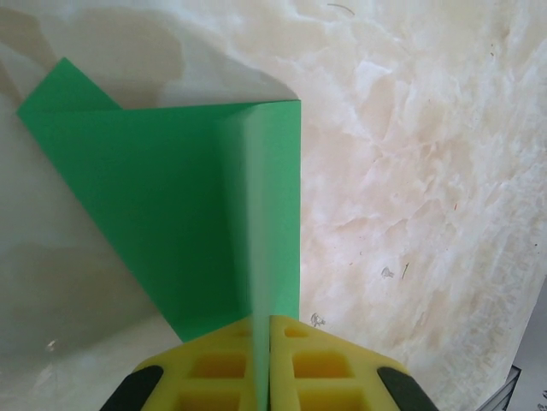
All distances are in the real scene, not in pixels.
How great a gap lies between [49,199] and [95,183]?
10mm

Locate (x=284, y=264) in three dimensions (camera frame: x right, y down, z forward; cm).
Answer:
(0.6, 2.1, 12.8)

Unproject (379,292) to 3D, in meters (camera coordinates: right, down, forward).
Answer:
(0.061, 0.046, 0.183)

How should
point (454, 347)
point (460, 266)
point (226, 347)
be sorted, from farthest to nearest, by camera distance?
point (454, 347)
point (460, 266)
point (226, 347)

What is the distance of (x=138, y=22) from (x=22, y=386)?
0.093 m

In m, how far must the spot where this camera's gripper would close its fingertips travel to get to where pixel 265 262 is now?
0.032

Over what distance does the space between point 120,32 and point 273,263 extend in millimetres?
85

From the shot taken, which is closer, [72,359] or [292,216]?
[72,359]

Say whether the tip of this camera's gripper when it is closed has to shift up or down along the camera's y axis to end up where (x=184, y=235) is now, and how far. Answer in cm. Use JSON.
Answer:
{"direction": "up", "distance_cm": 2.6}

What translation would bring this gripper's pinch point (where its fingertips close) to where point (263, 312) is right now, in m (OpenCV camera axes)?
(-0.002, 0.006, 0.036)

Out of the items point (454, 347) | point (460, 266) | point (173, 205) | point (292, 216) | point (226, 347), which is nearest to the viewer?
point (226, 347)

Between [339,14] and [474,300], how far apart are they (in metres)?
0.283

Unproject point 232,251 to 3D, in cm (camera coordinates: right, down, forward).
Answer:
(-1.2, 1.4, 11.2)

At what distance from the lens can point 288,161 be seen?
0.378 feet

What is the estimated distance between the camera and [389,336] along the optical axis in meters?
0.207

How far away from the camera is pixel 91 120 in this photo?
7.5 centimetres

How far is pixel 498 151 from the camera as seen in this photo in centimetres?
23.3

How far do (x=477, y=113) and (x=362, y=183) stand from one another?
0.107 metres

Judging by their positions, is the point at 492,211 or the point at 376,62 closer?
the point at 376,62

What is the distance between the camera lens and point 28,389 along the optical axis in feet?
0.277

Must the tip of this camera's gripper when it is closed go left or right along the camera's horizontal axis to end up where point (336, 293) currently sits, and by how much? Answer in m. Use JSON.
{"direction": "right", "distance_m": 0.031}

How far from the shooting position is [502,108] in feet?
0.712

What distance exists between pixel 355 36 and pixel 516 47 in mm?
152

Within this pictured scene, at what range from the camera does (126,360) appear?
0.099 m

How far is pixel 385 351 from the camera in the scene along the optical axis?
0.683ft

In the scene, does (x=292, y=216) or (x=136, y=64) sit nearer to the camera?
(x=136, y=64)

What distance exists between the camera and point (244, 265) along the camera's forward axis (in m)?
0.117
